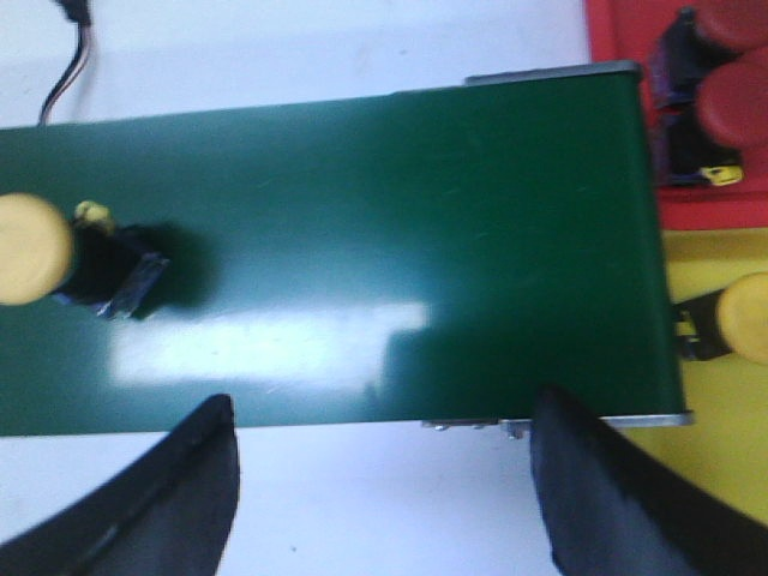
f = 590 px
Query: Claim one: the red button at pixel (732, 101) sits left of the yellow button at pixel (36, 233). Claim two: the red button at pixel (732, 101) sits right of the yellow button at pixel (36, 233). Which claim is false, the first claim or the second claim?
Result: the first claim
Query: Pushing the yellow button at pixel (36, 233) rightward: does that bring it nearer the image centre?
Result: yes
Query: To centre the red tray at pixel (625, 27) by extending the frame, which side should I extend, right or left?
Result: right
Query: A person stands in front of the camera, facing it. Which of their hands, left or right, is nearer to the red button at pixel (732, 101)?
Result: left
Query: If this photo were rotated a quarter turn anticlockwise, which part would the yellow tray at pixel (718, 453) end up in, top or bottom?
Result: top
